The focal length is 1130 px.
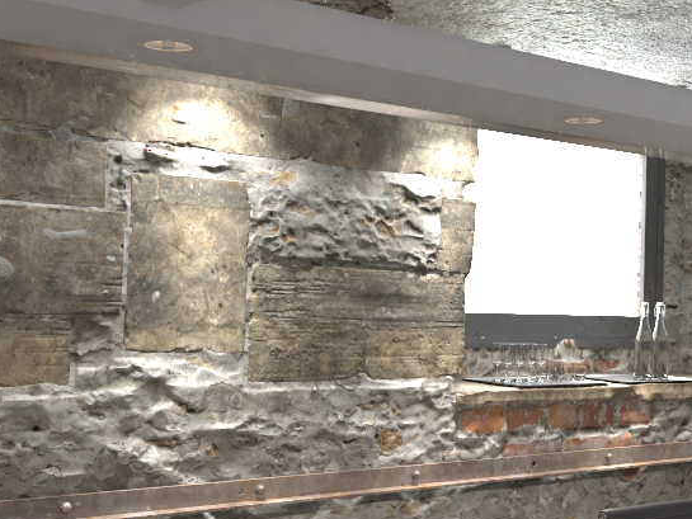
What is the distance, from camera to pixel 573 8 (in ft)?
9.75

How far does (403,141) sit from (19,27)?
235 centimetres

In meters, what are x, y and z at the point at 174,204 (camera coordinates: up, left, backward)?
(0.15, 0.46, -3.02)

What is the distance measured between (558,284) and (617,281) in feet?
1.19

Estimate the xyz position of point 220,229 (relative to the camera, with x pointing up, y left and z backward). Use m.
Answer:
(0.08, 0.34, -3.10)

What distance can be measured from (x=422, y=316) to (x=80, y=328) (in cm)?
112

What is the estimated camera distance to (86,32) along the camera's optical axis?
125 centimetres

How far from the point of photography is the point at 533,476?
373cm

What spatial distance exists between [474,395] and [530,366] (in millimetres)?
398

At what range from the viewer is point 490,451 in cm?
369

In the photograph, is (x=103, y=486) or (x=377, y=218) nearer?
(x=103, y=486)

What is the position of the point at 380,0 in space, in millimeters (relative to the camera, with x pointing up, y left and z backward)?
(709, -94, -3060)

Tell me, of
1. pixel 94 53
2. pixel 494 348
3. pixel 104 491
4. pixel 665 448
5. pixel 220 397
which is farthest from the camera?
pixel 665 448

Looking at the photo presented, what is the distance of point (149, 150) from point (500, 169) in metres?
1.72

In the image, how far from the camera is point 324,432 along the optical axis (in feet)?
10.8

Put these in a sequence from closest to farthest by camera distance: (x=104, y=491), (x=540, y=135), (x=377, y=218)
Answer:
(x=540, y=135), (x=104, y=491), (x=377, y=218)

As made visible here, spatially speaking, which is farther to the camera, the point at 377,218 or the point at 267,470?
the point at 377,218

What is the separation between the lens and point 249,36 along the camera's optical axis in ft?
4.51

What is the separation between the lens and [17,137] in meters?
2.77

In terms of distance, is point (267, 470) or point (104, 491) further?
point (267, 470)

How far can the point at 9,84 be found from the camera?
9.04 ft

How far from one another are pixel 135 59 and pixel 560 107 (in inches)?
27.7

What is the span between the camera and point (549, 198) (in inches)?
175
